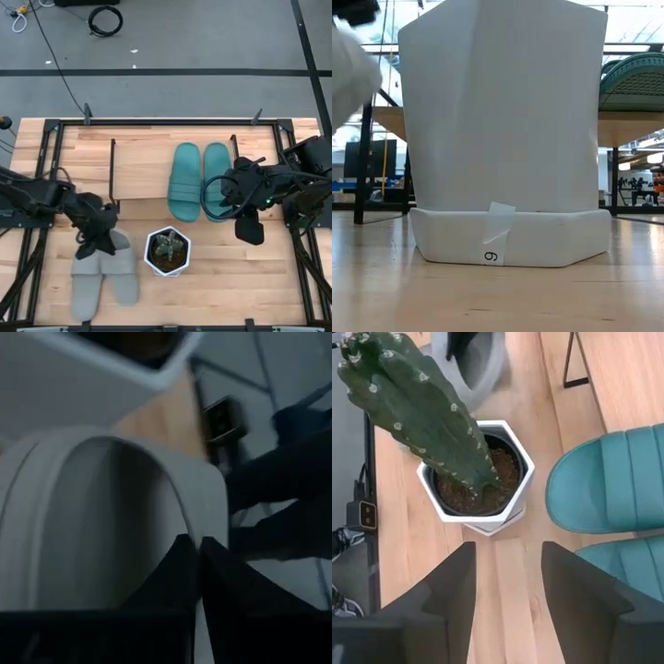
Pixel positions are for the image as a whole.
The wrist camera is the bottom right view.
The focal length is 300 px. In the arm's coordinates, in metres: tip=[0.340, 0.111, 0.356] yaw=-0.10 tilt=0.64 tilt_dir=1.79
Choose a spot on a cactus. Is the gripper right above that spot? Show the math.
Cactus: at (418, 400)
Going straight down, the gripper lands at: (546, 568)
Offset right in the picture ≈ -0.064 m
Offset up in the picture ≈ 0.097 m
Picture right, in the arm's axes = (cos(yaw), sin(yaw)) = (cos(-0.10), sin(-0.10)) = (0.995, -0.100)
Picture up, in the arm's axes = (-sin(yaw), cos(yaw)) = (0.100, 0.995)
Move = offset right * picture right + offset up * picture up = -0.064 * (0.995, -0.100) + 0.097 * (0.100, 0.995) = (-0.054, 0.103) m
New position = tip + move = (0.340, 0.111) + (-0.054, 0.103) = (0.286, 0.214) m
Length of the move = sqrt((-0.054)^2 + 0.103^2) = 0.116 m
Lined up (within 0.02 m)? 0.116 >= 0.02, so no
